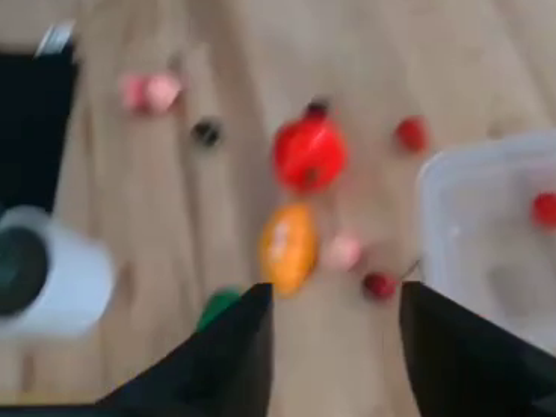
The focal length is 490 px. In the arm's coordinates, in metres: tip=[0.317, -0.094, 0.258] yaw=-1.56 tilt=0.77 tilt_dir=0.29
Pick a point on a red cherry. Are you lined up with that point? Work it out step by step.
Red cherry: pixel (553, 203)
Where the gripper would land if it went straight down: (409, 375)
Gap right in the image ≈ 0.111 m
Gap up in the image ≈ 0.114 m
Image right, in the arm's axes = (cos(yaw), sin(yaw)) = (cos(-1.56), sin(-1.56)) = (0.011, -1.000)
Image up, in the arm's axes = (-sin(yaw), cos(yaw)) = (1.000, 0.011)
Move = gap right * image right + gap up * image up = 0.111 * (0.011, -1.000) + 0.114 * (1.000, 0.011) = (0.115, -0.110) m
Goal = tip + move = (0.317, -0.094) + (0.115, -0.110) = (0.432, -0.204) m
Distance to move = sqrt(0.115^2 + (-0.110)^2) = 0.159 m
Lined up (within 0.02 m)? 0.159 >= 0.02, so no
